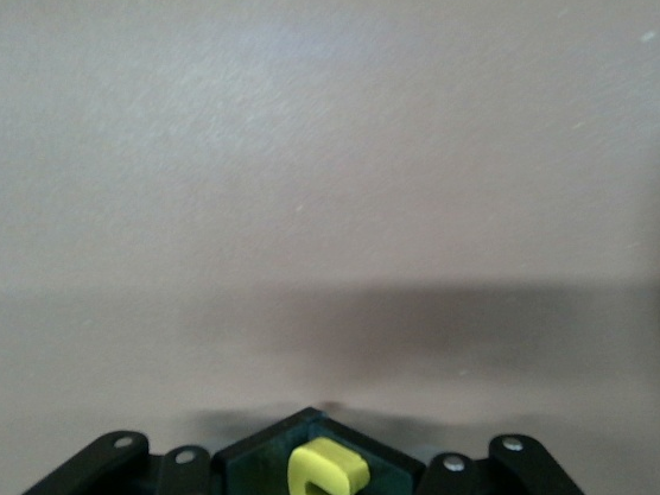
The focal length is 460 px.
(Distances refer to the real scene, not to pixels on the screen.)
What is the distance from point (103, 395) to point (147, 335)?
2.8 cm

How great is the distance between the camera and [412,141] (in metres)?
0.146

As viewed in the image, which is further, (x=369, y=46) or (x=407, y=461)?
(x=369, y=46)

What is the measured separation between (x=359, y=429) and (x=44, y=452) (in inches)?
4.46

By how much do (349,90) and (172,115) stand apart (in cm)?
5.8

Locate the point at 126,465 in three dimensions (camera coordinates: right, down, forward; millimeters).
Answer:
(-46, 50, 105)

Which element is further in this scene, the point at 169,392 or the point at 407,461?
the point at 169,392

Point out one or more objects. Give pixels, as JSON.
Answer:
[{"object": "yellow letter", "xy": [324, 486]}]

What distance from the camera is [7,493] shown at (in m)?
0.170

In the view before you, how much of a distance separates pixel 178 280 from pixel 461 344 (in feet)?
0.317

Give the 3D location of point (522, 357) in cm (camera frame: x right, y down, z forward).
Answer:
(6.4, 3.6, 14.7)

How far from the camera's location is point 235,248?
0.506ft

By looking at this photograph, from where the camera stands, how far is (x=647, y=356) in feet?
0.468

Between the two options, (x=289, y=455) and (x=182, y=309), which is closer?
(x=289, y=455)

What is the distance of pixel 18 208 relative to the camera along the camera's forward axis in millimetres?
160

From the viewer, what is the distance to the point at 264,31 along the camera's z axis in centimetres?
14.8

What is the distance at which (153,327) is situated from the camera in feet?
0.522

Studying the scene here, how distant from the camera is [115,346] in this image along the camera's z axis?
0.528 ft
